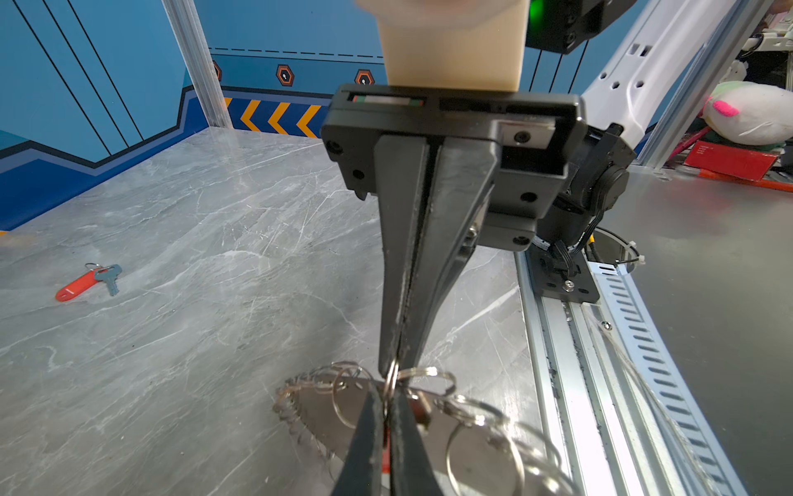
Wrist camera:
From the jaws, how far left or right is the red tag near (x=74, y=287)? (in inches) Digits only. Use signs: + is right. Not visible? Then just say 'skip'.
Answer:
-14.0
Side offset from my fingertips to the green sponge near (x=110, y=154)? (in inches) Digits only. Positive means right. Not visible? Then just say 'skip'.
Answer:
skip
